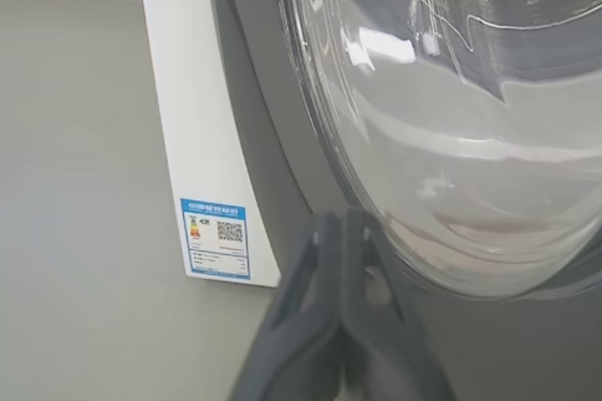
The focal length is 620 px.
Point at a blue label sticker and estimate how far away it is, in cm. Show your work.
Location: (212, 219)
Endpoints: (186, 241), (246, 237)
Size in pixels = √((246 - 186)² + (241 - 237)²) = 60 px
True size ≈ 6.2 cm
Distance from the camera = focal length × true size / size in pixels = 620 × 6.2 / 60 = 64.1 cm
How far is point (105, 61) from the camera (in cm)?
102.1
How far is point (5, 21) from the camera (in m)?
1.12
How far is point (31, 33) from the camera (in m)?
1.09
